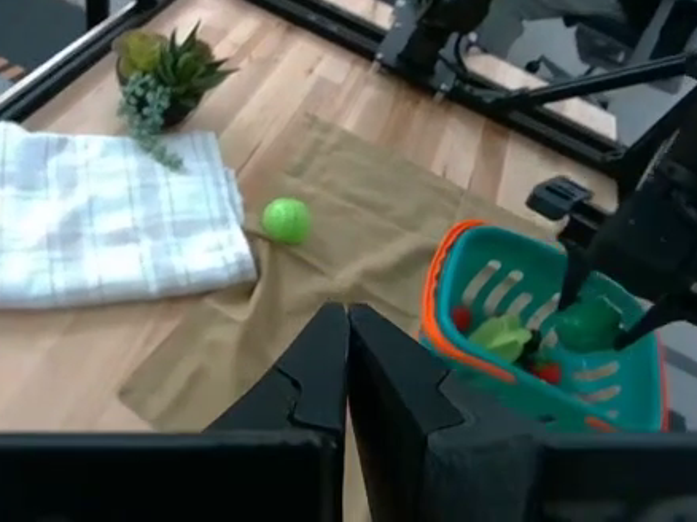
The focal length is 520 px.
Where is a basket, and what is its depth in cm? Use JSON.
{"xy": [497, 269], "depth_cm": 55.5}
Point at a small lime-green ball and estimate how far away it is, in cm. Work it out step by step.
Position in the image: (288, 214)
Opposite edges: (263, 216), (309, 224)
Size in pixels = sqrt((309 - 263)^2 + (224 - 216)^2) = 47 px
Actual size: about 4.8 cm
Distance = focal length * actual size / size in pixels = 520 * 4.8 / 47 = 53.1 cm
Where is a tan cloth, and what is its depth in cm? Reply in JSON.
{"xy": [387, 209], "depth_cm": 63.4}
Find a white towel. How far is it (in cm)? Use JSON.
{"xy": [101, 228], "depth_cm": 49.2}
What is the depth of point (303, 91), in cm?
72.4
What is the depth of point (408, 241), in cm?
60.8
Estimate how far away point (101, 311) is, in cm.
46.6
